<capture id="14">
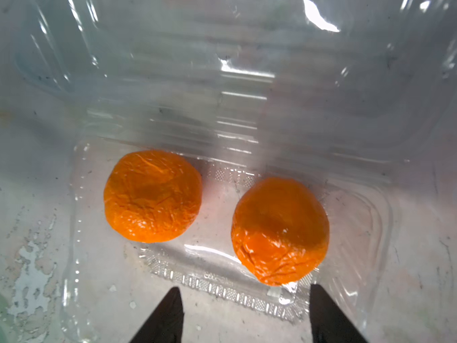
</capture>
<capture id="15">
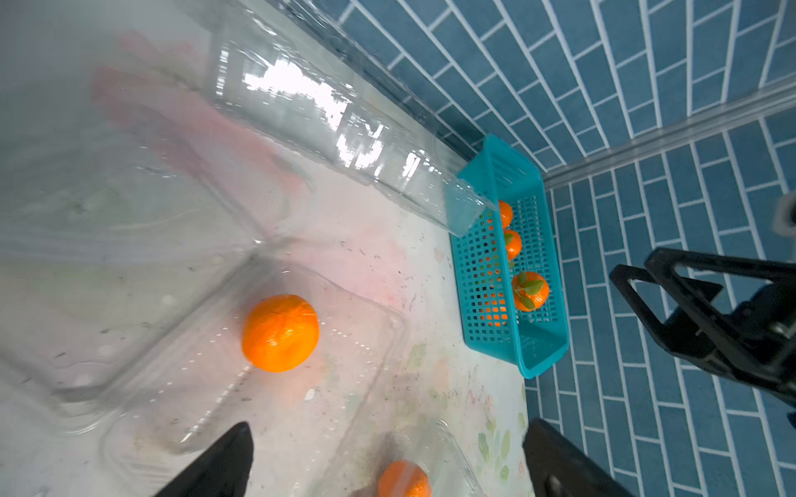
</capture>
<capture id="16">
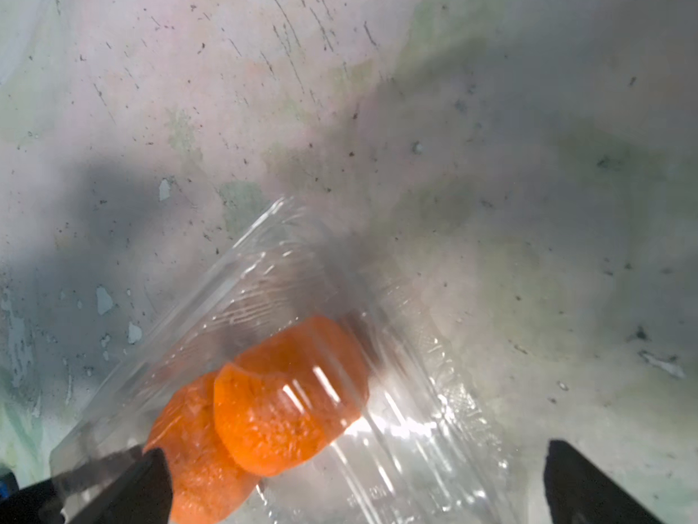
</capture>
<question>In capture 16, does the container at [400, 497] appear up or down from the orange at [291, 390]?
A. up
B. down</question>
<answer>B</answer>
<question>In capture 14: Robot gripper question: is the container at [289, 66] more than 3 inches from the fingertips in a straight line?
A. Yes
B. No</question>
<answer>A</answer>
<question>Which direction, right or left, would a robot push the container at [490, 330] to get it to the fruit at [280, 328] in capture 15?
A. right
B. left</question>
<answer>B</answer>
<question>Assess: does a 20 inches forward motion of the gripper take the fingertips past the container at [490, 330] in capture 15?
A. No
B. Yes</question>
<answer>B</answer>
